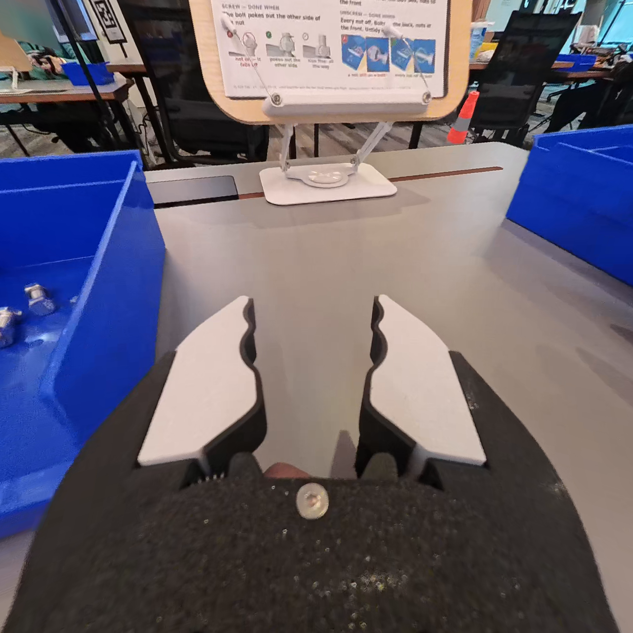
(1) Depth estimate for point (173, 98), please. A rough figure will do. Reply in plain English.
Solution: That's 134cm.
(2) How far from the camera would you say point (85, 195) is? A rough figure will do. Reply in plain English.
Solution: Close to 27cm.
(3) What's the z-distance of point (212, 69) from the camera? A rough figure will do. Reply in plain English.
Solution: It's roughly 30cm from the lens.
(4) Which is closer: point (353, 202), point (412, 115)? Reply in plain English.
Solution: That would be point (412, 115).
(5) Of point (475, 59) and point (443, 252), which one is farther from the camera? Reply in plain English.
Solution: Point (475, 59) is farther.
